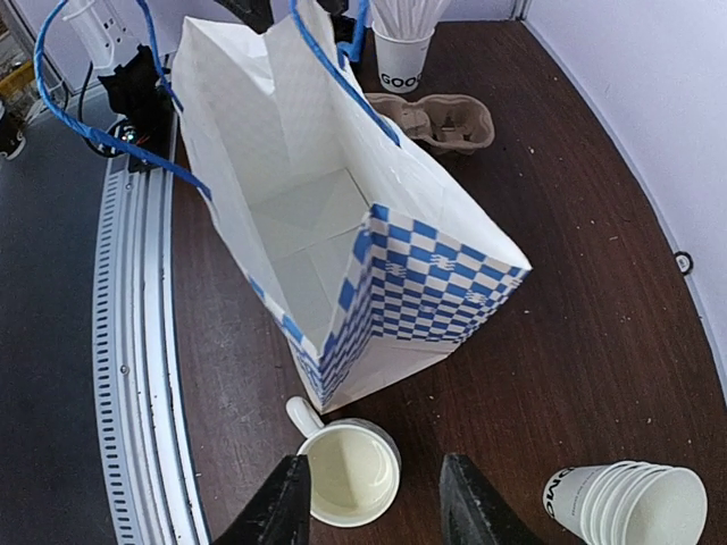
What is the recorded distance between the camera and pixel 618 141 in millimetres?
543

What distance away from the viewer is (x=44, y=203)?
19.32 inches

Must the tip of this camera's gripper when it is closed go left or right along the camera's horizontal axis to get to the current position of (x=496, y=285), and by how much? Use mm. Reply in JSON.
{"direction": "right", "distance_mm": 61}

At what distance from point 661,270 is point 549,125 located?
0.287 m

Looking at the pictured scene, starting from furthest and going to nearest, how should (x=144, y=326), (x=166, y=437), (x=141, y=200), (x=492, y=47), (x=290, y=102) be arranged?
1. (x=492, y=47)
2. (x=141, y=200)
3. (x=144, y=326)
4. (x=166, y=437)
5. (x=290, y=102)

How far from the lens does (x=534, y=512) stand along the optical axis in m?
0.339

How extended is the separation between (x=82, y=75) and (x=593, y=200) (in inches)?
38.89

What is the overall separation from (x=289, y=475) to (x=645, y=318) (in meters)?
0.517

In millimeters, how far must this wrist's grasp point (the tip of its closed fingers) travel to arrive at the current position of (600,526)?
262

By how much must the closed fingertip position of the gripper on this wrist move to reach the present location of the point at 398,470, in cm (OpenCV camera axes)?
(2.2, 11.0, 19.5)

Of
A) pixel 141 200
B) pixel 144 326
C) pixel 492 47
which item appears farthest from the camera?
pixel 492 47

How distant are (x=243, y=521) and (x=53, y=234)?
634 millimetres

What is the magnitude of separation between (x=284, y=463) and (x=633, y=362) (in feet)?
1.574

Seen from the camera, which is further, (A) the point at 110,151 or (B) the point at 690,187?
(A) the point at 110,151

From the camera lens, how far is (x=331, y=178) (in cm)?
49.6

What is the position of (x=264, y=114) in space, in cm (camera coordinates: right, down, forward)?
(-10.0, -14.8, 33.6)

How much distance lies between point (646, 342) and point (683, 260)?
174 mm

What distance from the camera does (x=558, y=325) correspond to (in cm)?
42.1

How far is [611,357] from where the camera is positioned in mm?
404

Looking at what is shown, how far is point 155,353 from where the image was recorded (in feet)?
1.329

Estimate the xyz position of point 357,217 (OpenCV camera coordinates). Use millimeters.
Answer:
(-15, -65, 473)

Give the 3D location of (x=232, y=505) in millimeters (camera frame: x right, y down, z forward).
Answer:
(-147, 253, 343)

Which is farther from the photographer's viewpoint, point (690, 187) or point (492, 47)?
point (492, 47)

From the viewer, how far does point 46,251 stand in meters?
0.456

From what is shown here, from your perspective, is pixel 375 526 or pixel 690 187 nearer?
pixel 375 526

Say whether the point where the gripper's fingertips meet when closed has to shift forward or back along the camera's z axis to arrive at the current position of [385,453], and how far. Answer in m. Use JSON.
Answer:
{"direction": "forward", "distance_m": 0.210}

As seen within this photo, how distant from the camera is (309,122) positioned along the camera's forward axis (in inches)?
14.79
